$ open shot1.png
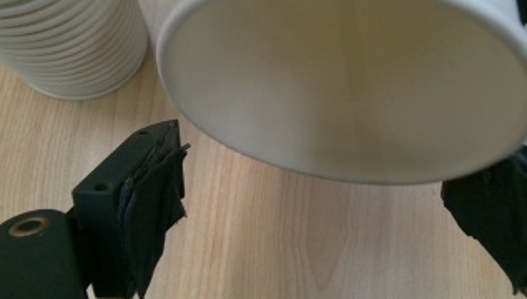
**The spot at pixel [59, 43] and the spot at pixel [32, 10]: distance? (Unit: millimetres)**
Looks like 23mm.

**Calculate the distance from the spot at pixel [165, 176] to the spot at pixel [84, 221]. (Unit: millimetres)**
20mm

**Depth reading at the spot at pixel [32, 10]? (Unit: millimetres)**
The depth is 120mm.

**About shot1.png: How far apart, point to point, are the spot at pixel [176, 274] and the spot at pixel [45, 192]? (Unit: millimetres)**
Estimated: 78mm.

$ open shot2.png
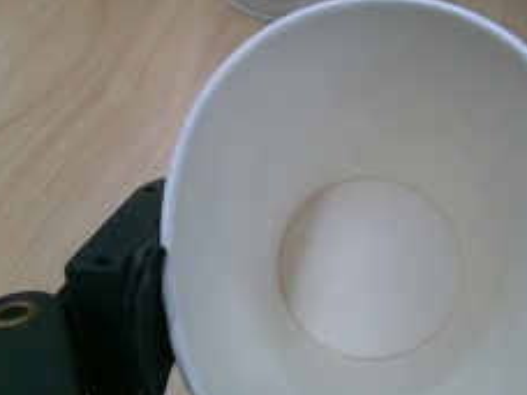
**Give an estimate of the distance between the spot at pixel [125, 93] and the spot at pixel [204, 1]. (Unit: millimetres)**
Approximately 72mm.

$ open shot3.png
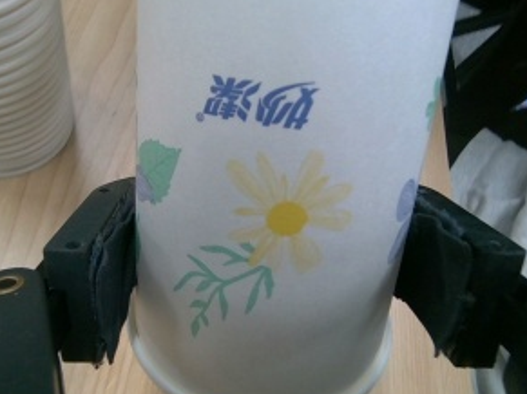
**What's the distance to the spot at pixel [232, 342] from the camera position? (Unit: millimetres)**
Estimated at 64mm.

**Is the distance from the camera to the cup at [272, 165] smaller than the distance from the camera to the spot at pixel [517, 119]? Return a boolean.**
True

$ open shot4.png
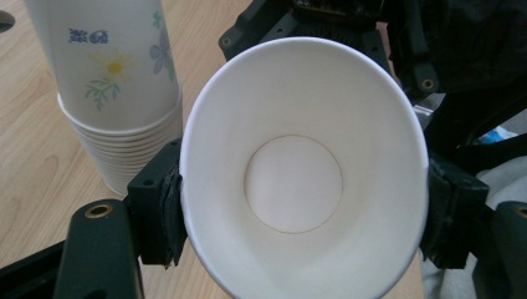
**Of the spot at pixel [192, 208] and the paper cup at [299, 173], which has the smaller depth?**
The spot at pixel [192, 208] is nearer.

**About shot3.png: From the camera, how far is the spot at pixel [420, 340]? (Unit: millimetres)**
Maybe 220mm.

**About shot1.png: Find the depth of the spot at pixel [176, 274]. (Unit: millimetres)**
It's about 184mm away.

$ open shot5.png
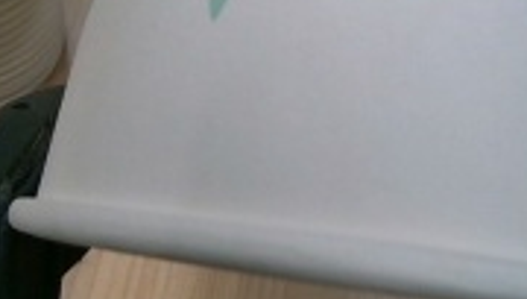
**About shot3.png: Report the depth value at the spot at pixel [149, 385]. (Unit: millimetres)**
It's about 164mm away.

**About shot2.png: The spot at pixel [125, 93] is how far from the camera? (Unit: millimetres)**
The depth is 255mm.

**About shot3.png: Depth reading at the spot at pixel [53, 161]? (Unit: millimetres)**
It's roughly 190mm from the lens.

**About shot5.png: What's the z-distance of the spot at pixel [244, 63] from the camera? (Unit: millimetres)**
Somewhere near 59mm.

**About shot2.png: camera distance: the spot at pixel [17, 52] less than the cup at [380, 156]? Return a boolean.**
False

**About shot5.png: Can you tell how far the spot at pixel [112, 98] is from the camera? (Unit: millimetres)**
About 64mm from the camera.

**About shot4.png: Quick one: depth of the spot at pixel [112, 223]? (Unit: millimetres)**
Looks like 60mm.

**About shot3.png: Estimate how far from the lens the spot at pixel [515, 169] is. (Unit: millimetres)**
Depth: 321mm.

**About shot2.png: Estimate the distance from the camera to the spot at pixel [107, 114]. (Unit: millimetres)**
Close to 250mm.

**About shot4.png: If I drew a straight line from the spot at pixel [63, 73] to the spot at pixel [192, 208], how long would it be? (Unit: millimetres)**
Around 108mm.

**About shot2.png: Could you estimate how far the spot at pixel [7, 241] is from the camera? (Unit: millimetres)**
223mm or so.

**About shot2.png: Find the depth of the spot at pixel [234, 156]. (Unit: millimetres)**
Roughly 95mm from the viewpoint.

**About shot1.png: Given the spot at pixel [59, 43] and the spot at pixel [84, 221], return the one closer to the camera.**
The nearer one is the spot at pixel [84, 221].

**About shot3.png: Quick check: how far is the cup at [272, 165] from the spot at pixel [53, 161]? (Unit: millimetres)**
Best guess: 175mm.

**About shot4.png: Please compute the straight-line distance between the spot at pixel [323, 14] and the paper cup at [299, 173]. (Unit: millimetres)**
That's roughly 92mm.

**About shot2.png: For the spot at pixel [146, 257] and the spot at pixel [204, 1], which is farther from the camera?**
My answer is the spot at pixel [204, 1].

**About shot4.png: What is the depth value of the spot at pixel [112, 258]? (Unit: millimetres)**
I'd say 51mm.

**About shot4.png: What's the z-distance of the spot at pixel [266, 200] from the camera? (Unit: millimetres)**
That's 127mm.

